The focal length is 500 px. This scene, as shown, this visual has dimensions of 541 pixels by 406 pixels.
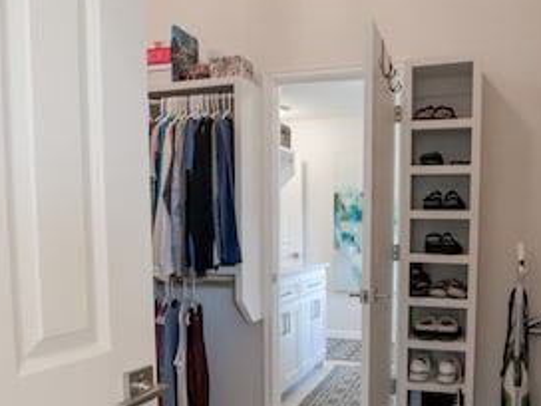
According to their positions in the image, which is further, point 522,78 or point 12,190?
point 522,78

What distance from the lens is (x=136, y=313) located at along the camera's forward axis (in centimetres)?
98

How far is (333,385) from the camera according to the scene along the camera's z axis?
3.68m

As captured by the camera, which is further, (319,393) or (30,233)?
(319,393)

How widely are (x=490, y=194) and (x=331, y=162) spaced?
3.02 m

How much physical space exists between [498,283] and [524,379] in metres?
0.49

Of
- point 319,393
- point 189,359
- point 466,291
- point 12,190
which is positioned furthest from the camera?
point 319,393

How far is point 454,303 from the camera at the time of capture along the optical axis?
2276mm

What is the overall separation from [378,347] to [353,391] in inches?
61.7

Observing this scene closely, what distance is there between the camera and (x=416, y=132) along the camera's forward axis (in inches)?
101

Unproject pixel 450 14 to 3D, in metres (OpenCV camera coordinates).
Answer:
(0.91, -0.91, 2.53)

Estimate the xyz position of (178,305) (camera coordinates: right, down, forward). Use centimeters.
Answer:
(-50, 59, 282)

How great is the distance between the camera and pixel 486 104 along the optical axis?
2.45 meters

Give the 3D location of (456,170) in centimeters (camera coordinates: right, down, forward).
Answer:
(90, -14, 232)

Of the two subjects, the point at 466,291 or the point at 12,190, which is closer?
the point at 12,190

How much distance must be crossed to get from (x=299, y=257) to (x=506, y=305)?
2953mm

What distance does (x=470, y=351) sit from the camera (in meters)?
2.22

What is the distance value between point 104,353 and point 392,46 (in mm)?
2232

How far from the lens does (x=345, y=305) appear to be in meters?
5.35

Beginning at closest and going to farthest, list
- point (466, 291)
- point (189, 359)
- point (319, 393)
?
1. point (466, 291)
2. point (189, 359)
3. point (319, 393)

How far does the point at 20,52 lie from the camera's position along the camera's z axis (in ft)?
2.73

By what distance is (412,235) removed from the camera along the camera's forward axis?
8.37 feet

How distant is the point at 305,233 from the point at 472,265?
10.6ft
